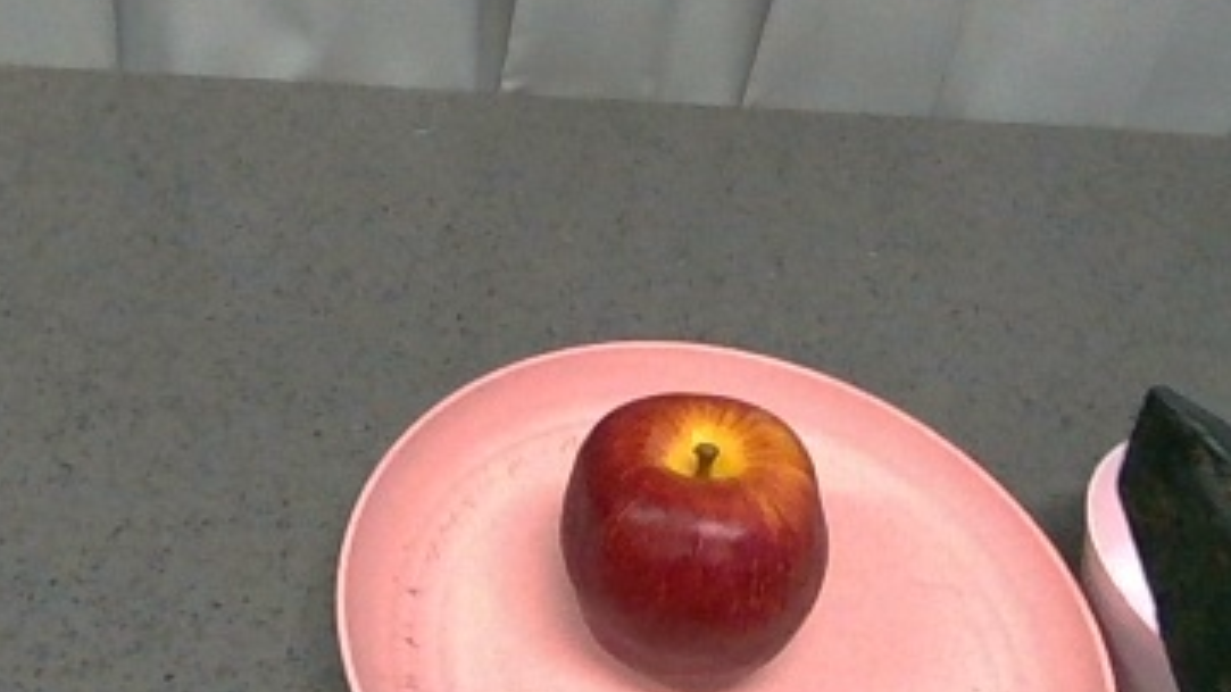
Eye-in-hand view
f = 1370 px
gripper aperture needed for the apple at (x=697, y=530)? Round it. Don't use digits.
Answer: Seven centimetres.
